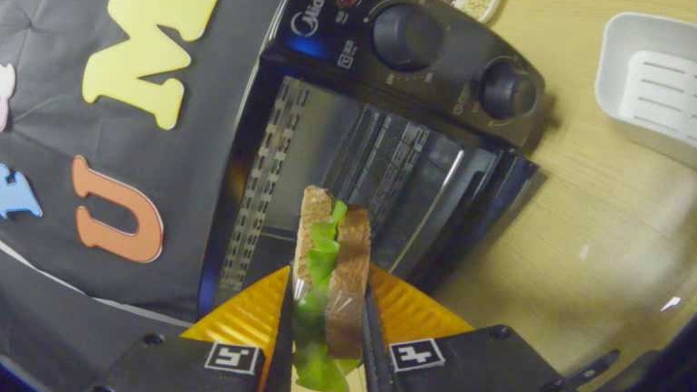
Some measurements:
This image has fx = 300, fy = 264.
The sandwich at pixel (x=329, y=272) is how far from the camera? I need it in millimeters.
That's 120 mm.

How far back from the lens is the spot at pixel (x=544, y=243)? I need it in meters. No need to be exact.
It's roughly 0.18 m from the lens.

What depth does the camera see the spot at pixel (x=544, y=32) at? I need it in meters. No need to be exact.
0.17 m, roughly.

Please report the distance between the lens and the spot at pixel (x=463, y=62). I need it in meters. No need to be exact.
It's roughly 0.12 m from the lens.

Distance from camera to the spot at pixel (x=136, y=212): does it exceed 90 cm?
No.

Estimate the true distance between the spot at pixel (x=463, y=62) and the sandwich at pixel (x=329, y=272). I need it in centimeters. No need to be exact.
roughly 13 cm

